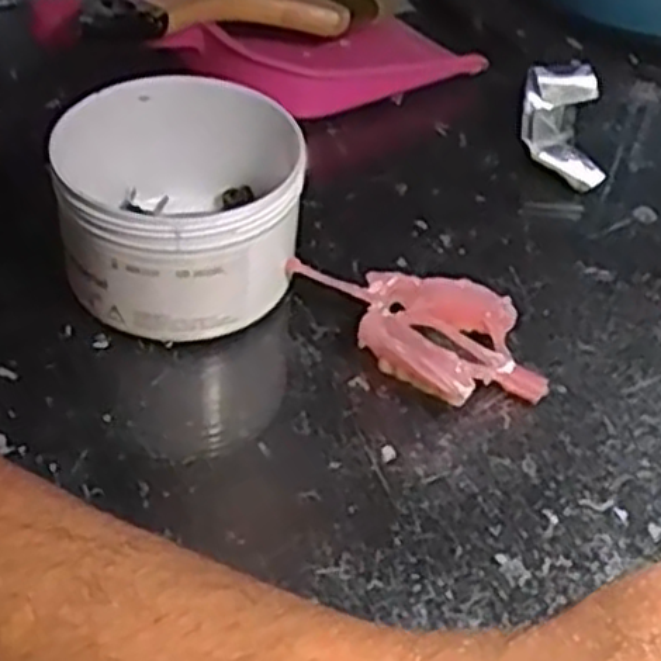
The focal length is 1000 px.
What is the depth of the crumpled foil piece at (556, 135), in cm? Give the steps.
Endpoints: (572, 60), (581, 193)
Actual size ≈ 6.2 cm
Size in pixels = sqrt((581 - 572)^2 + (193 - 60)^2) = 133 px
Depth = focal length * actual size / size in pixels = 1000 * 6.2 / 133 = 46.6 cm
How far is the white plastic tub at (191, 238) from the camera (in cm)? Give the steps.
Endpoints: (176, 75), (176, 342)
Actual size ≈ 10.2 cm
Size in pixels = 342 - 75 = 267 px
Depth = focal length * actual size / size in pixels = 1000 * 10.2 / 267 = 38.2 cm
